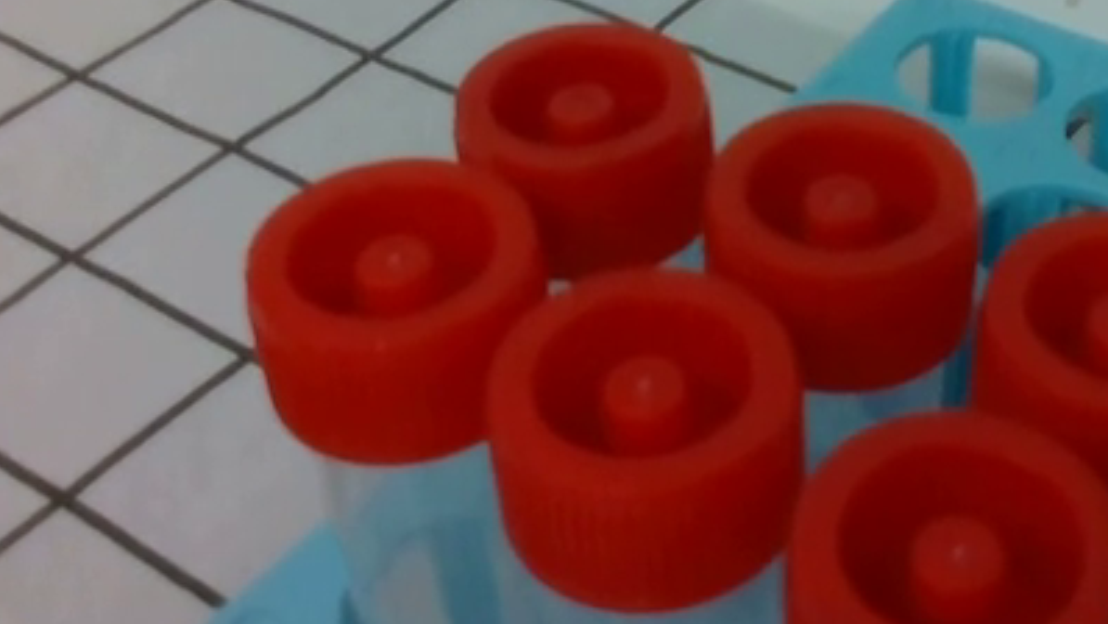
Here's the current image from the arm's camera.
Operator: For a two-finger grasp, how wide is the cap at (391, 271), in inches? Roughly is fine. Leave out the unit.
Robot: 1
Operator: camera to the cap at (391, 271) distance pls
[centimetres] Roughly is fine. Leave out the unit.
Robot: 15
